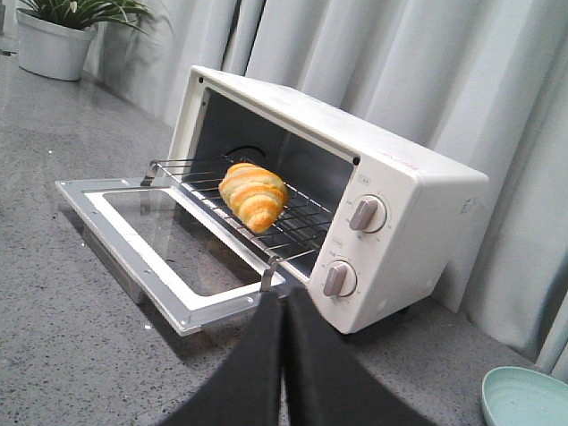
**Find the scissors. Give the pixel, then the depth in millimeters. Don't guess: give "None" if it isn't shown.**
None

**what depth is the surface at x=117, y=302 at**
423 mm.

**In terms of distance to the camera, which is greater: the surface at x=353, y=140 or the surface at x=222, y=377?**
The surface at x=353, y=140.

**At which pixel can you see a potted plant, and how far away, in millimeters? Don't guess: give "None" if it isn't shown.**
x=61, y=34, 1027 mm

